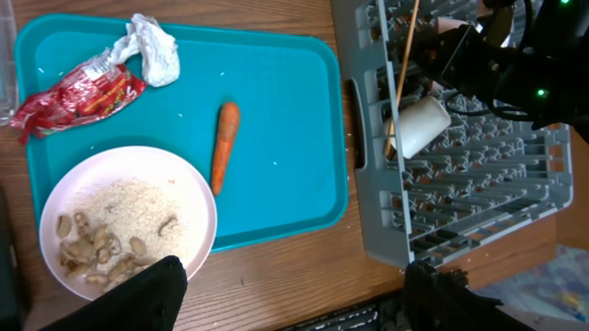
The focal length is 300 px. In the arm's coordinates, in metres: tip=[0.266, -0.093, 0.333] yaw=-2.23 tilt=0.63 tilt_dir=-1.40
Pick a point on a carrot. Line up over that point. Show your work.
Carrot: pixel (227, 125)
Where the gripper would land: (182, 190)
Gap right in the image ≈ 0.055 m
Gap up in the image ≈ 0.087 m
Image right, in the arm's axes = (cos(yaw), sin(yaw)) = (cos(-2.23), sin(-2.23)) = (-0.612, -0.790)
Image up, in the arm's axes = (-sin(yaw), cos(yaw)) = (0.790, -0.612)
Move = gap right × image right + gap up × image up = 0.055 × (-0.612, -0.790) + 0.087 × (0.790, -0.612) = (0.035, -0.097) m
Goal = tip + move = (0.266, -0.093) + (0.035, -0.097) = (0.301, -0.190) m
Distance to move = √(0.035² + (-0.097)²) = 0.103 m
Lined up already (within 0.02 m)? 0.103 ≥ 0.02, so no
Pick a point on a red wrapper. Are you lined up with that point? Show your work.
Red wrapper: pixel (101, 86)
Where the gripper would land: (182, 190)
Gap right in the image ≈ -0.090 m
Gap up in the image ≈ 0.123 m
Image right, in the arm's axes = (cos(yaw), sin(yaw)) = (cos(-2.23), sin(-2.23)) = (-0.612, -0.790)
Image up, in the arm's axes = (-sin(yaw), cos(yaw)) = (0.790, -0.612)
Move = gap right × image right + gap up × image up = -0.090 × (-0.612, -0.790) + 0.123 × (0.790, -0.612) = (0.152, -0.004) m
Goal = tip + move = (0.266, -0.093) + (0.152, -0.004) = (0.418, -0.097) m
Distance to move = √(0.152² + (-0.004)²) = 0.152 m
Lined up (within 0.02 m)? 0.152 ≥ 0.02, so no
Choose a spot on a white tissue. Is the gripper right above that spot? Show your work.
White tissue: pixel (145, 39)
Where the gripper would land: (182, 190)
Gap right in the image ≈ -0.044 m
Gap up in the image ≈ 0.173 m
Image right, in the arm's axes = (cos(yaw), sin(yaw)) = (cos(-2.23), sin(-2.23)) = (-0.612, -0.790)
Image up, in the arm's axes = (-sin(yaw), cos(yaw)) = (0.790, -0.612)
Move = gap right × image right + gap up × image up = -0.044 × (-0.612, -0.790) + 0.173 × (0.790, -0.612) = (0.164, -0.071) m
Goal = tip + move = (0.266, -0.093) + (0.164, -0.071) = (0.430, -0.164) m
Distance to move = √(0.164² + (-0.071)²) = 0.179 m
Lined up (within 0.02 m)? 0.179 ≥ 0.02, so no
